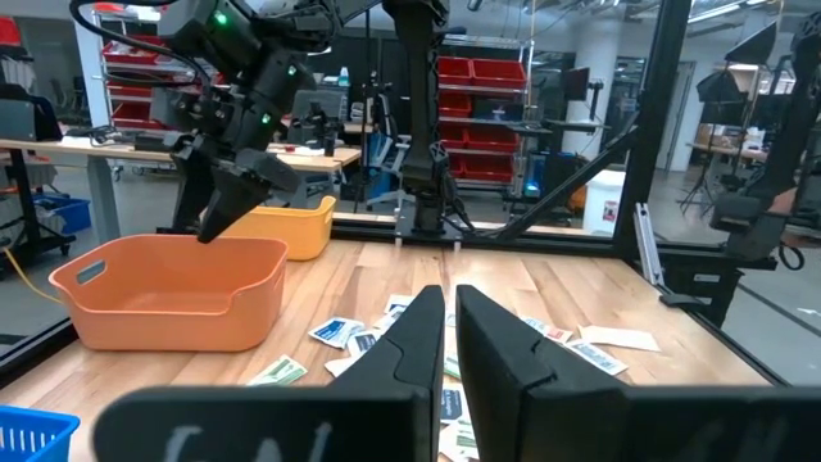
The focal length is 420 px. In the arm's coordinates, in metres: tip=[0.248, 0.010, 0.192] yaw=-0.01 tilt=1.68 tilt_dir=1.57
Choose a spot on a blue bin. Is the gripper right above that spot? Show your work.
Blue bin: pixel (35, 438)
Going straight down, the gripper lands: below the image
Offset right in the image ≈ -0.234 m
Offset up in the image ≈ 0.115 m
Image right, in the arm's axes = (cos(yaw), sin(yaw)) = (cos(-0.01), sin(-0.01)) = (1.000, -0.010)
Image up, in the arm's axes = (-sin(yaw), cos(yaw)) = (0.010, 1.000)
Move = offset right × image right + offset up × image up = -0.234 × (1.000, -0.010) + 0.115 × (0.010, 1.000) = (-0.233, 0.117) m
Goal = tip + move = (0.248, 0.010) + (-0.233, 0.117) = (0.015, 0.127) m
Distance to move = √((-0.233)² + 0.117²) = 0.261 m
Lined up (within 0.02 m)? 0.261 ≥ 0.02, so no
